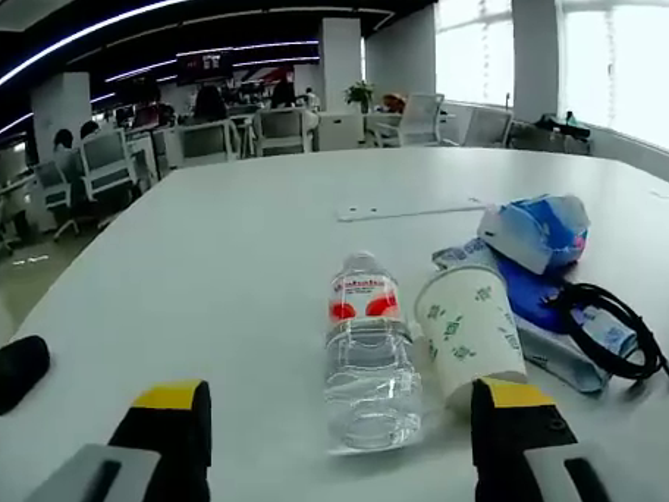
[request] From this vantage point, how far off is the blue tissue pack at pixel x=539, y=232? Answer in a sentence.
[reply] From the lens, the blue tissue pack at pixel x=539, y=232 is about 26.3 centimetres away.
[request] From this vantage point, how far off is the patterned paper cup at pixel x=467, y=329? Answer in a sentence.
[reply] From the lens, the patterned paper cup at pixel x=467, y=329 is about 16.7 centimetres away.
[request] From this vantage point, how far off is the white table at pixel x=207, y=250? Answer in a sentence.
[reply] From the lens, the white table at pixel x=207, y=250 is about 40.1 centimetres away.
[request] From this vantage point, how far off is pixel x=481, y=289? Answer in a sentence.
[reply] From the lens, pixel x=481, y=289 is about 18.5 centimetres away.
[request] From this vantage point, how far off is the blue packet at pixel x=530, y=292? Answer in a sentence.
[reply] From the lens, the blue packet at pixel x=530, y=292 is about 24.6 centimetres away.
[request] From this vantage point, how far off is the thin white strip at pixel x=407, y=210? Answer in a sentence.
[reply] From the lens, the thin white strip at pixel x=407, y=210 is about 48.7 centimetres away.
